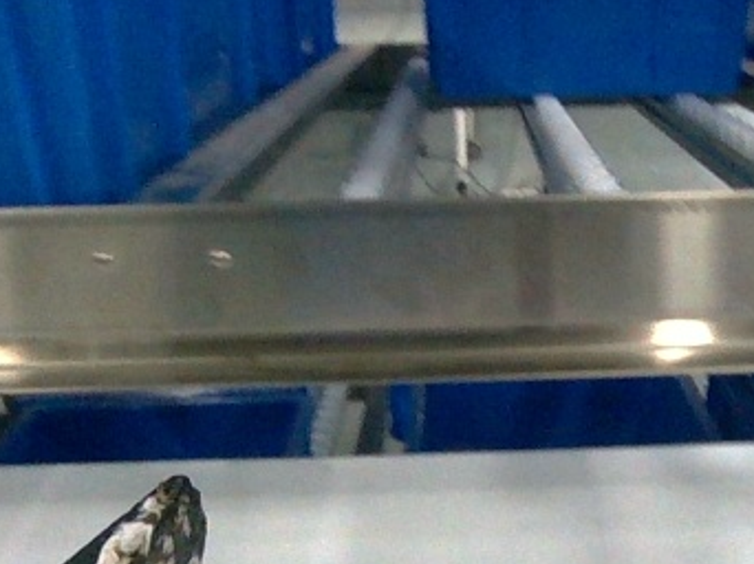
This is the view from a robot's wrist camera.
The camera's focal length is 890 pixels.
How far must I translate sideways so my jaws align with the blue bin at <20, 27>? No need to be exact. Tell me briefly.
22 cm to the left, more or less.
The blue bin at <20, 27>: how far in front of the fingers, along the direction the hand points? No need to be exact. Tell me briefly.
33 cm ahead.
